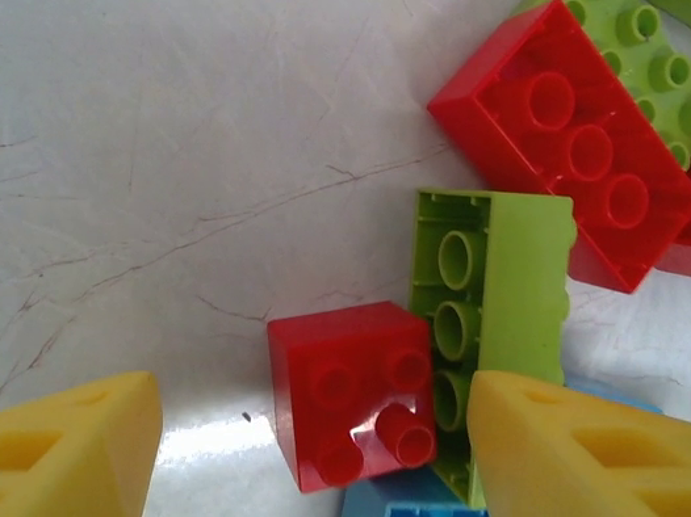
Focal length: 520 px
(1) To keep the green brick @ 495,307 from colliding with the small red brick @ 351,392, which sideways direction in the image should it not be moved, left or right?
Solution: left
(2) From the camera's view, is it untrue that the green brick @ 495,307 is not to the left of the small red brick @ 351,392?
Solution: no
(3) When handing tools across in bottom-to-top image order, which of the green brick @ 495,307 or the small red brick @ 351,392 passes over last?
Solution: the green brick
